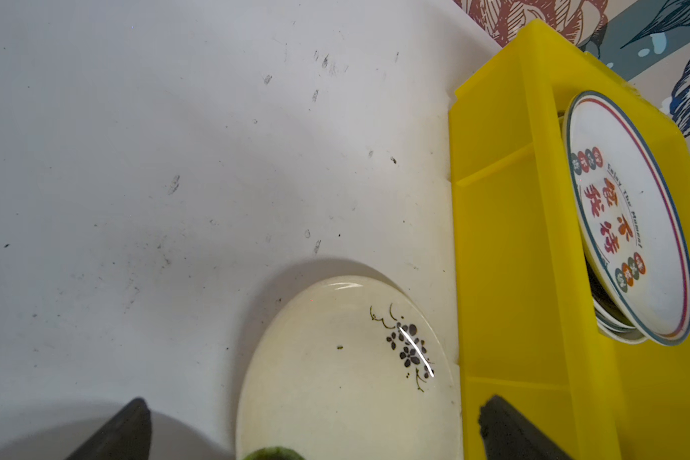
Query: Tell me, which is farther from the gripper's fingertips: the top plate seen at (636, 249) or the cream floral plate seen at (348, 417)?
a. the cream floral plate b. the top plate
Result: b
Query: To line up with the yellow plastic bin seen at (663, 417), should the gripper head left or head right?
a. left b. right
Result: b
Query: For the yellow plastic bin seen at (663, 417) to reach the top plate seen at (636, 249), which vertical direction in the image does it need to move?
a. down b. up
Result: b
